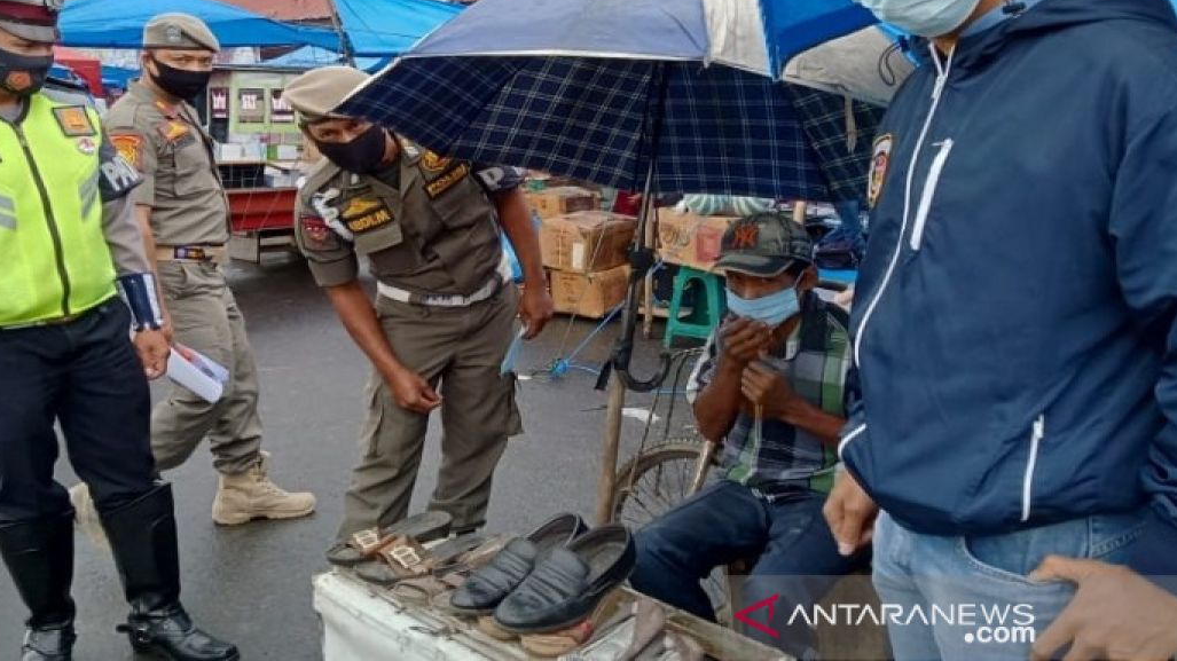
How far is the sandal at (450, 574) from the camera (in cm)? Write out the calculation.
Edge pixels: (391, 591), (508, 537)
Physical size parallel to the image plane ≈ 30.9 cm
Size in pixels = √((508 - 391)² + (591 - 537)²) = 129 px
Focal length ≈ 990 px
Distance = focal length × physical size / size in pixels = 990 × 30.9 / 129 = 237.1 cm
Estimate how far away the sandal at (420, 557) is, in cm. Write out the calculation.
Edge pixels: (353, 572), (488, 542)
Physical size parallel to the image plane ≈ 34.0 cm
Size in pixels = √((488 - 353)² + (572 - 542)²) = 138 px
Distance = focal length × physical size / size in pixels = 990 × 34.0 / 138 = 243.9 cm
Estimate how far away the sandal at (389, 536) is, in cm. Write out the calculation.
Edge pixels: (327, 557), (451, 519)
Physical size parallel to the image plane ≈ 32.9 cm
Size in pixels = √((451 - 327)² + (557 - 519)²) = 130 px
Distance = focal length × physical size / size in pixels = 990 × 32.9 / 130 = 250.5 cm
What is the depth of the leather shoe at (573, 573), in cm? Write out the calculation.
Edge pixels: (515, 634), (625, 526)
Physical size parallel to the image plane ≈ 32.9 cm
Size in pixels = √((625 - 515)² + (634 - 526)²) = 154 px
Distance = focal length × physical size / size in pixels = 990 × 32.9 / 154 = 211.5 cm
